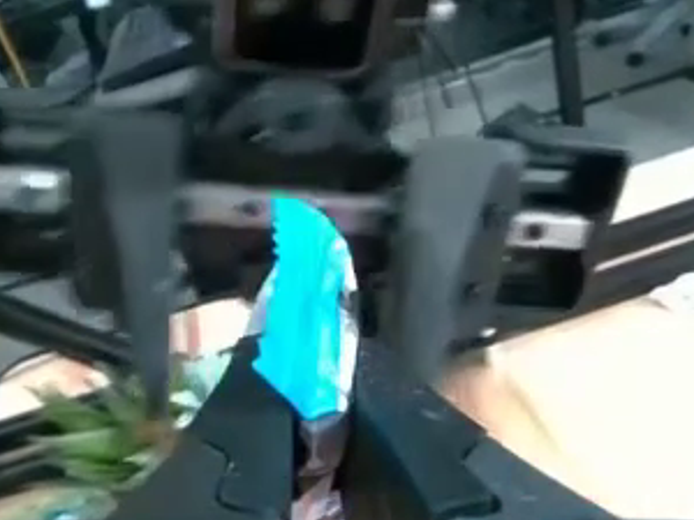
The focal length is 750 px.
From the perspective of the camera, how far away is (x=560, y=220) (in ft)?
0.718

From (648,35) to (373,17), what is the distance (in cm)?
362.6

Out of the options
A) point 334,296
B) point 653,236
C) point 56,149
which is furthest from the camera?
point 653,236

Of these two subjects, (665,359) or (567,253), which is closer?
(567,253)

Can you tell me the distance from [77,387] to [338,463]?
0.589 m

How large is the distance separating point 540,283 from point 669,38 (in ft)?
11.786

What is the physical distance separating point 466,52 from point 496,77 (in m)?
0.187

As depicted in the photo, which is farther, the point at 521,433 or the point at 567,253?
the point at 521,433

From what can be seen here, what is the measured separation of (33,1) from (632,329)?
320.1 cm

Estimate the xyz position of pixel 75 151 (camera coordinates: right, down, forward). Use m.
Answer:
(-0.069, -0.028, 0.183)

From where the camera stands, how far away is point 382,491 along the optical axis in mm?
74

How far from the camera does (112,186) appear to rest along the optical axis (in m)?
0.173

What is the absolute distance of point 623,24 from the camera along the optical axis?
356.1 centimetres

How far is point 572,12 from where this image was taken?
8.248 feet

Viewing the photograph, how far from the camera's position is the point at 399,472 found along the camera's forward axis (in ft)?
0.228

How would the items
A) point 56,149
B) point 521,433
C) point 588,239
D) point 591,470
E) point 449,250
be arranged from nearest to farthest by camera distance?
1. point 449,250
2. point 56,149
3. point 588,239
4. point 591,470
5. point 521,433

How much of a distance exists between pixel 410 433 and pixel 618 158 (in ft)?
0.509

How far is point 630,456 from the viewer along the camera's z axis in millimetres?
458

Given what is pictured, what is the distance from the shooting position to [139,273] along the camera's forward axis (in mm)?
155

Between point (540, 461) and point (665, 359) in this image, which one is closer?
point (540, 461)

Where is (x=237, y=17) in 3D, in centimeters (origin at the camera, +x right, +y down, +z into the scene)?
(-3.0, -6.5, 19.9)

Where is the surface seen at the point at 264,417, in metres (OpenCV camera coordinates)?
(-0.009, 0.017, 0.079)

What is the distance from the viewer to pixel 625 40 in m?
3.502
